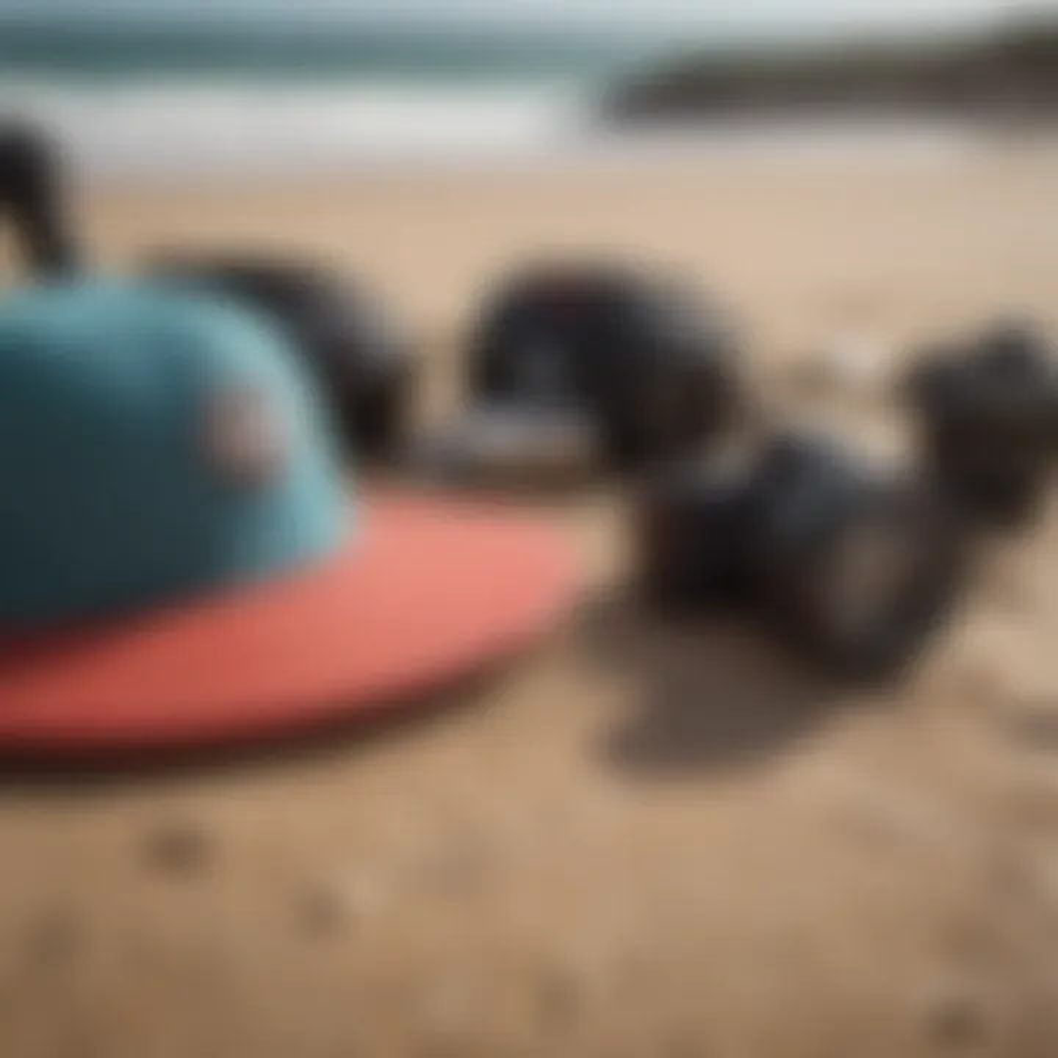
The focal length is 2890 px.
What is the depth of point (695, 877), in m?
0.92
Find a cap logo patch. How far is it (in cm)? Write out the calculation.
Location: (243, 437)
Opposite edges: (228, 390), (259, 485)
Size in the image = √((259 − 228)² + (485 − 390)²) = 100 px
Real size ≈ 3.7 cm
Depth = focal length × real size ÷ size in the image = 2890 × 3.7 ÷ 100 = 106.9 cm
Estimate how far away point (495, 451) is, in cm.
132.7
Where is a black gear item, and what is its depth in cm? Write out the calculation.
Location: (804, 550)
Opposite edges: (637, 509), (957, 588)
Size in the image = √((957 − 637)² + (588 − 509)²) = 330 px
Real size ≈ 12.4 cm
Depth = focal length × real size ÷ size in the image = 2890 × 12.4 ÷ 330 = 108.6 cm
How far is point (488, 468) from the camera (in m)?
1.32
